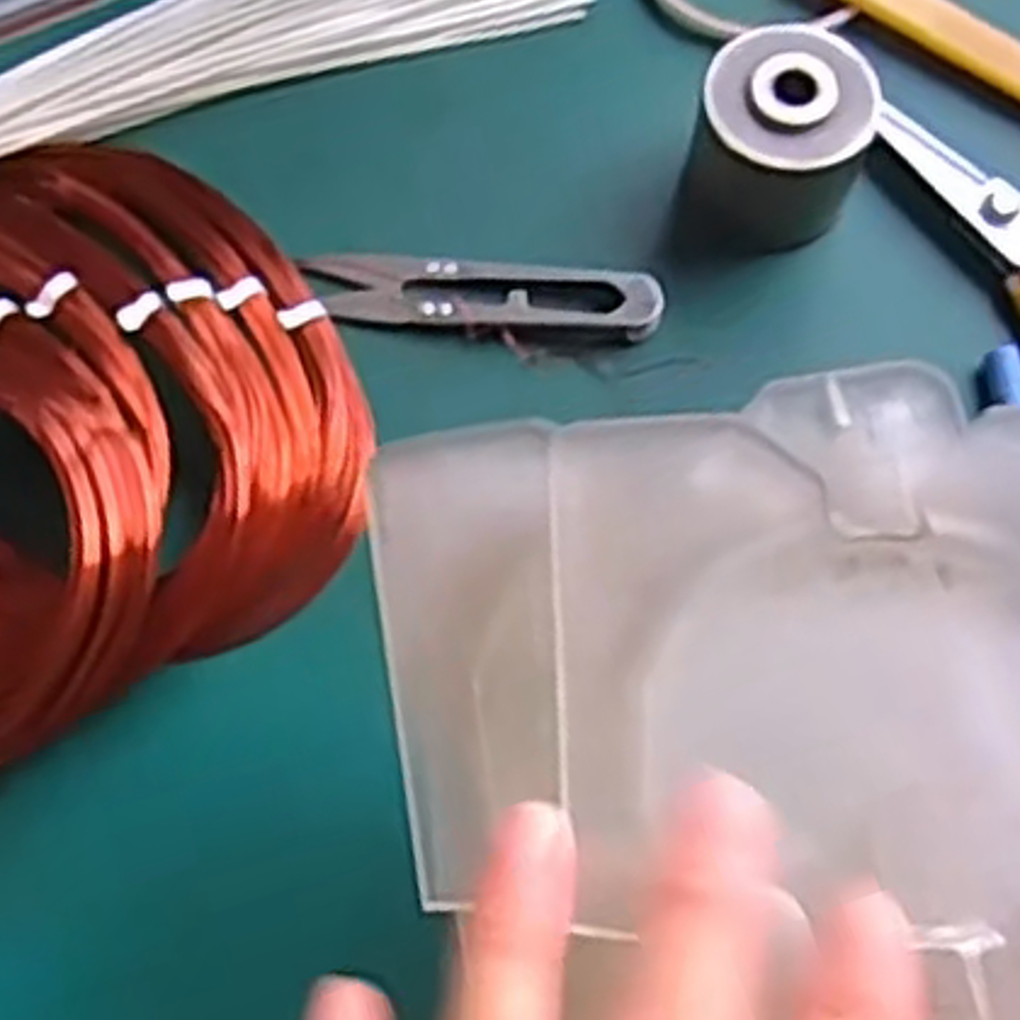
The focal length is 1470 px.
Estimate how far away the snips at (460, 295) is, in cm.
41.5
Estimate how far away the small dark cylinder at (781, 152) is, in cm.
41.7
